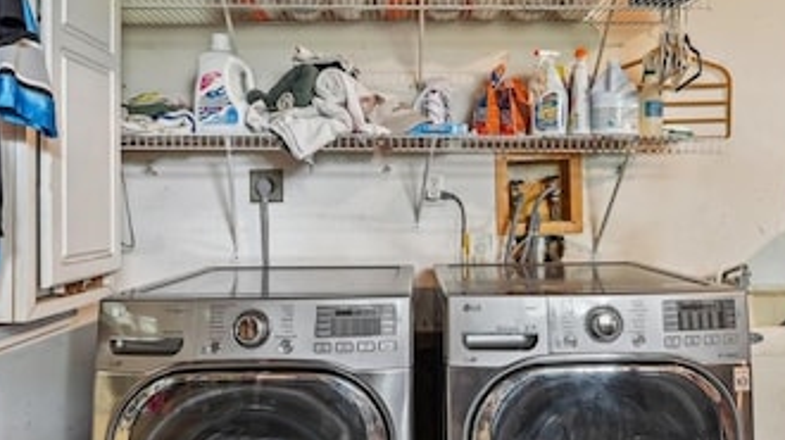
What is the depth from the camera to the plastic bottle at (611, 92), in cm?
199.4
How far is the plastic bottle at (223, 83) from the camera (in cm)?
200.3
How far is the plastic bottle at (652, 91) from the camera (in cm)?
208.8
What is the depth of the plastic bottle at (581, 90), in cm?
204.1
